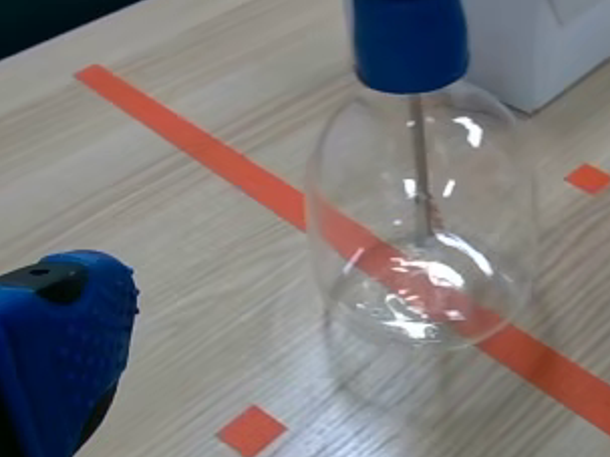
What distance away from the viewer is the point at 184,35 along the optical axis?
1.896 ft

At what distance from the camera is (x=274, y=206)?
1.348 feet

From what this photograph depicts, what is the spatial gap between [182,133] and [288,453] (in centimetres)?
24.2

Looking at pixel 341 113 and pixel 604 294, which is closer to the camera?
pixel 341 113

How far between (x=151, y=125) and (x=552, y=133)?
233 mm

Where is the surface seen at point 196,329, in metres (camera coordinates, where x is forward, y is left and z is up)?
(0.348, 0.047, -0.044)

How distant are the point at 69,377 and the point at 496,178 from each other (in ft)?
0.67

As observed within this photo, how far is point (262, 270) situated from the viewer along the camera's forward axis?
37.3cm

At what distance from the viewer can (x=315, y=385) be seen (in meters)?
0.32

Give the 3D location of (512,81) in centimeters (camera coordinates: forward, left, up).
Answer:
(44.4, -11.7, 8.2)

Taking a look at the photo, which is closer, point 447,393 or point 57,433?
point 57,433

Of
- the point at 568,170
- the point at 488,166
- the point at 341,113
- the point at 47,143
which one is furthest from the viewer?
the point at 47,143

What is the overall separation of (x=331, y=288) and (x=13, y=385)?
0.23m

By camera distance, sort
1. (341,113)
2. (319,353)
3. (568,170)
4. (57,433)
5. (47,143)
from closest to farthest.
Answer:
(57,433), (341,113), (319,353), (568,170), (47,143)

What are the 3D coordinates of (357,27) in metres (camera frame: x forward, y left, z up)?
(0.264, -0.018, 0.065)

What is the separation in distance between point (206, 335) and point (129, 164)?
0.494 ft

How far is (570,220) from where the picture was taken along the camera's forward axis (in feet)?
1.22

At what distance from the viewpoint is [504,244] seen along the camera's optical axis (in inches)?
11.22

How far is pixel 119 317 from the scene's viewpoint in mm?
112

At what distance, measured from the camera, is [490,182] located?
276 mm

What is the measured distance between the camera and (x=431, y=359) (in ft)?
1.04

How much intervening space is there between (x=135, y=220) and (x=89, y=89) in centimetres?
15.3

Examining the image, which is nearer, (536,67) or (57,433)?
(57,433)
